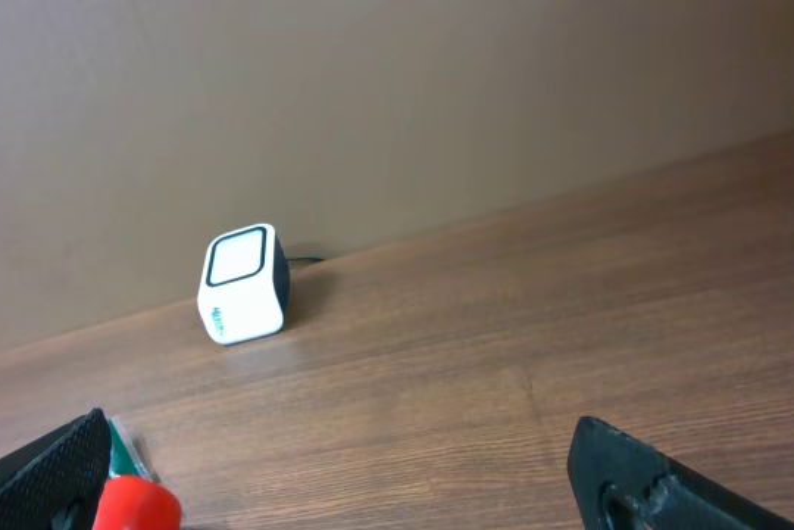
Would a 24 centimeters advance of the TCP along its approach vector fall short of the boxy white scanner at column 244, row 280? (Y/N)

Y

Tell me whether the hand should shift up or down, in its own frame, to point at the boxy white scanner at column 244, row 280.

Down

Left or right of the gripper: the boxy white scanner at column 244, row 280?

Left

